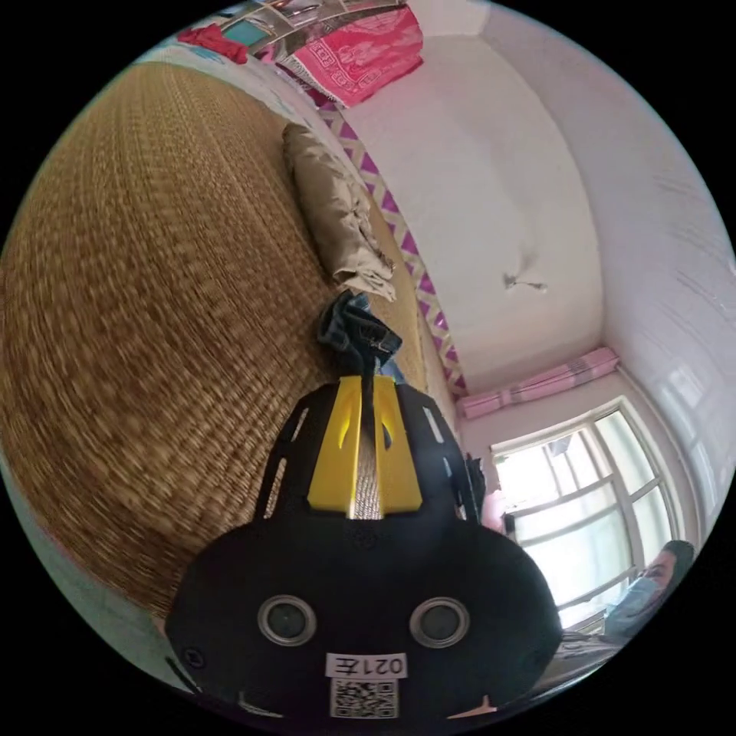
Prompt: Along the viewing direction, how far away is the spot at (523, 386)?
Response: Roughly 2.36 m.

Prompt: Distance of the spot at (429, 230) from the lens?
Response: Roughly 1.84 m.

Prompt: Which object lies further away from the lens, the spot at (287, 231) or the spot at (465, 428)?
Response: The spot at (465, 428).

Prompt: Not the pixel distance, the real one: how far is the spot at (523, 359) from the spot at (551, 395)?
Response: Roughly 0.62 m.

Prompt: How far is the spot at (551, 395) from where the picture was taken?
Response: Roughly 2.21 m.

